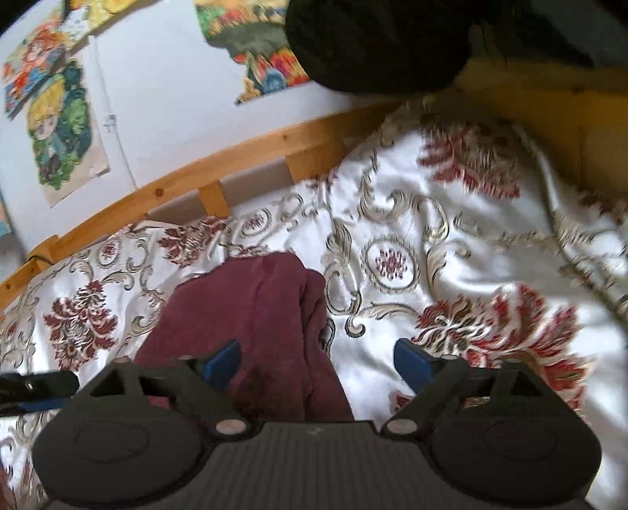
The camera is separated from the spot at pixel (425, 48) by 9.6 inches.
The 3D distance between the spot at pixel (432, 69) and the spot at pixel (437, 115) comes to 4.5 inches.
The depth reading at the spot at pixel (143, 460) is 1.7 inches.
